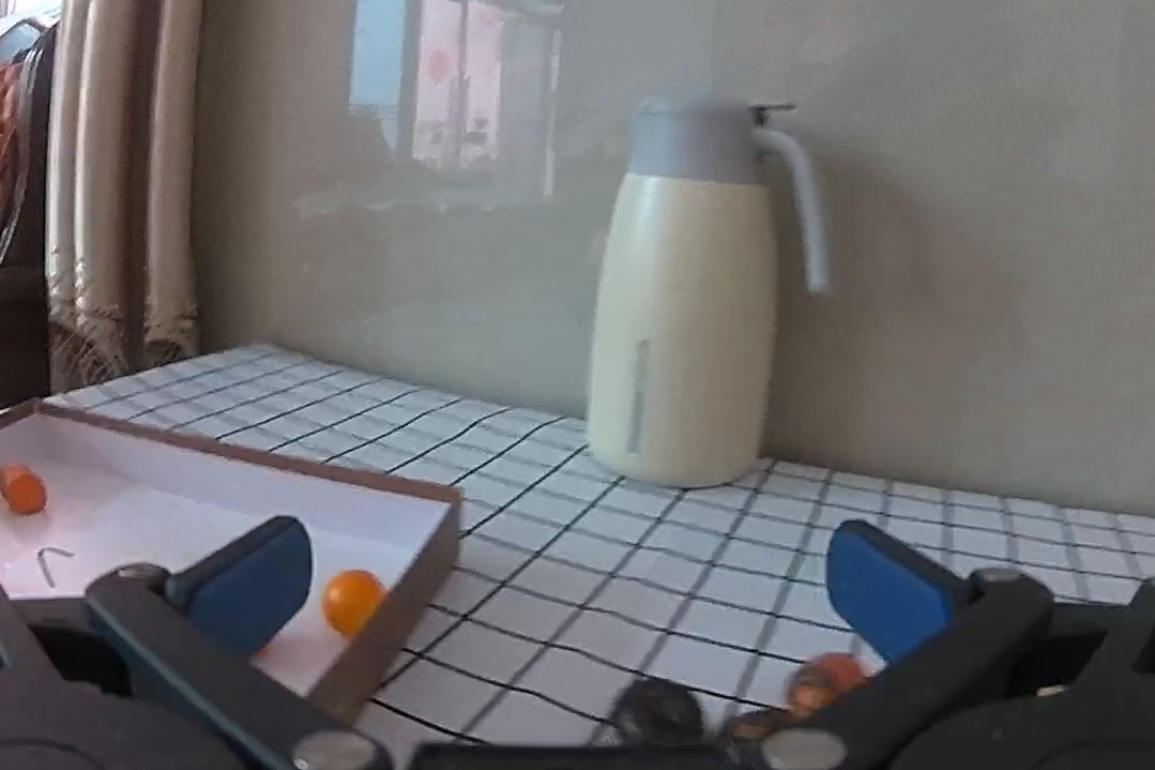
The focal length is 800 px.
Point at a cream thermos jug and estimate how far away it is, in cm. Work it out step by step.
Position in the image: (686, 293)
Edge pixels: (672, 484), (748, 105)
Size in the image = sqrt((748 - 672)**2 + (484 - 105)**2) = 387 px
Actual size ~ 26.6 cm
Depth = focal length * actual size / size in the image = 800 * 26.6 / 387 = 55.0 cm
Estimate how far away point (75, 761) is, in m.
0.048
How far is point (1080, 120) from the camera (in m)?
0.492
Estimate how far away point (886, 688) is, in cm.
6.5
